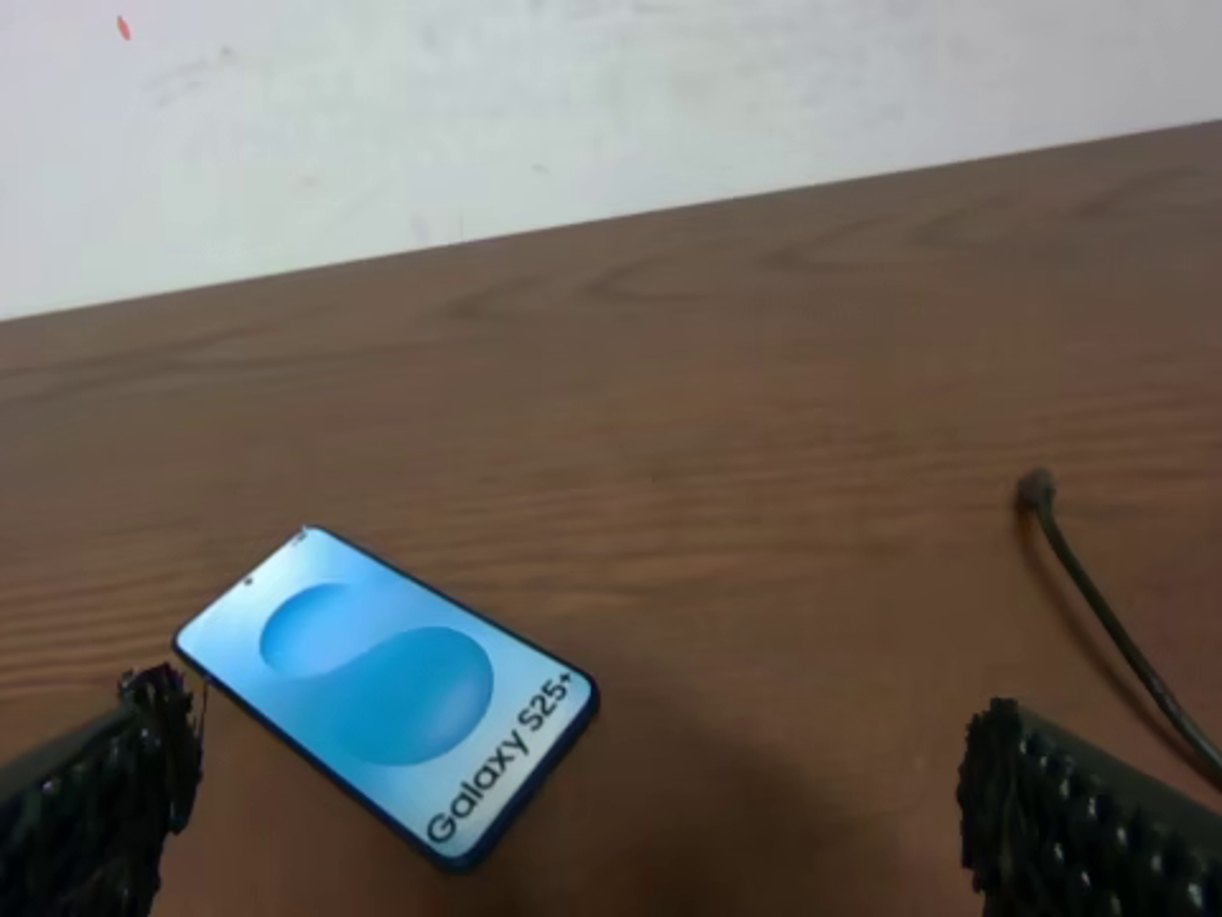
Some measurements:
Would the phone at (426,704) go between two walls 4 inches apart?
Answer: yes
